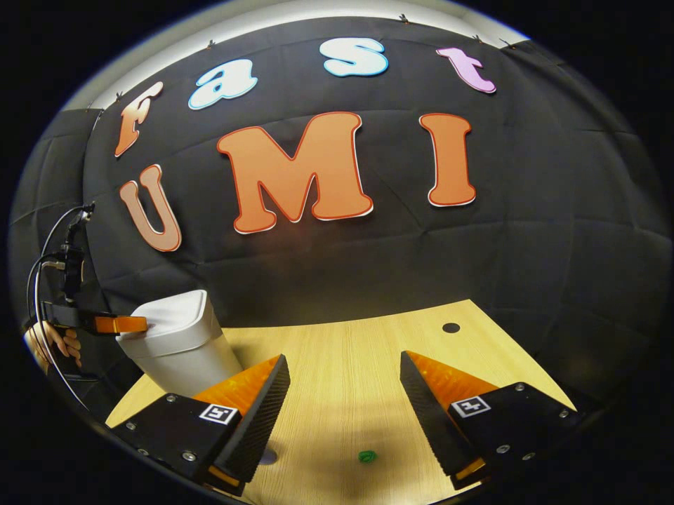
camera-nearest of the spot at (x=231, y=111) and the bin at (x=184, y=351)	the bin at (x=184, y=351)
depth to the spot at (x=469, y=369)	14.7 in
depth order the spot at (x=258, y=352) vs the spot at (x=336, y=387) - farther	the spot at (x=258, y=352)
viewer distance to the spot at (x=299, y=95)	18.0 in
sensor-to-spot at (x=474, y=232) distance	23.7 in
